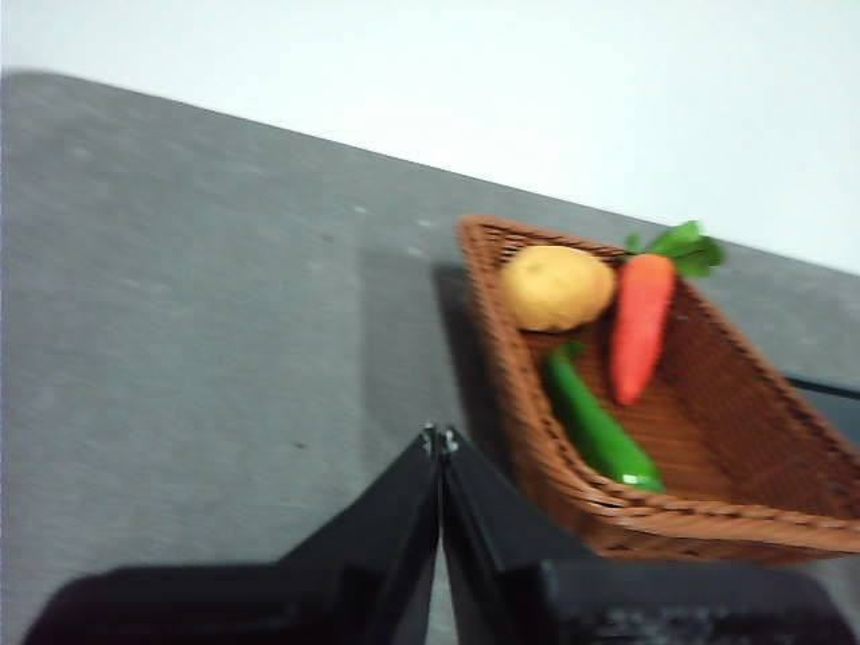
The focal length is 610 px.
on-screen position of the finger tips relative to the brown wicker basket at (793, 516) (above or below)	above
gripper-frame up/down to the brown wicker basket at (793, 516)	down 9.8 centimetres
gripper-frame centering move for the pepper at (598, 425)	right 8.3 centimetres / down 9.0 centimetres
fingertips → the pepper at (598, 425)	20.6 centimetres
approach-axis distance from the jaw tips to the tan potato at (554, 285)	28.8 centimetres
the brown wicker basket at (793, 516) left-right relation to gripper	right
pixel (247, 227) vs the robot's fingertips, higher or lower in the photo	higher
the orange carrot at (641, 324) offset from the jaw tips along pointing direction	28.5 centimetres
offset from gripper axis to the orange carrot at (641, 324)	right 14.1 centimetres / down 7.8 centimetres
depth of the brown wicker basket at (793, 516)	26.2 centimetres
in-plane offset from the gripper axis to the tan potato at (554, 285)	right 7.9 centimetres / down 5.1 centimetres
